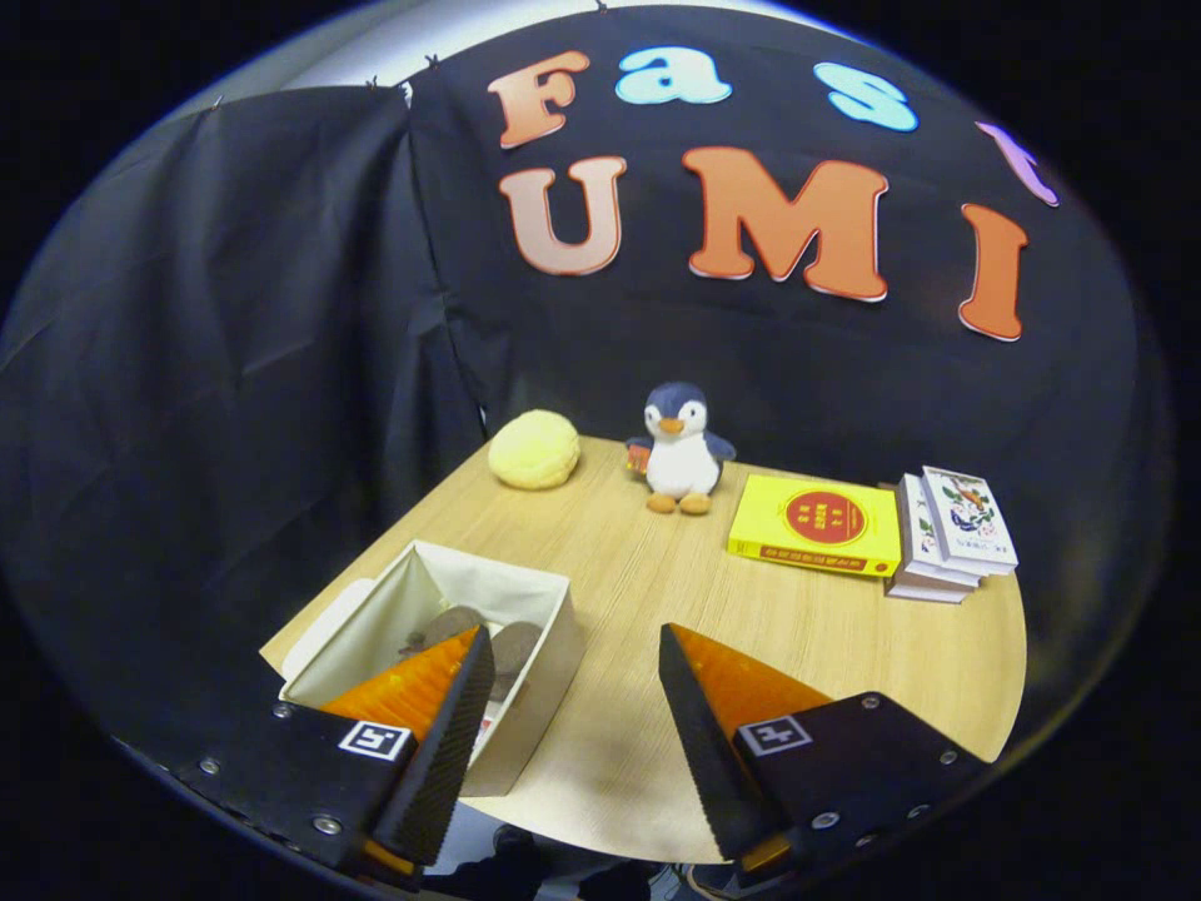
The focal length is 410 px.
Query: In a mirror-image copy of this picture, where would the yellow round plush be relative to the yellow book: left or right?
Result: right
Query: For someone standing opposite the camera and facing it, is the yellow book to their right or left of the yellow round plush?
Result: left
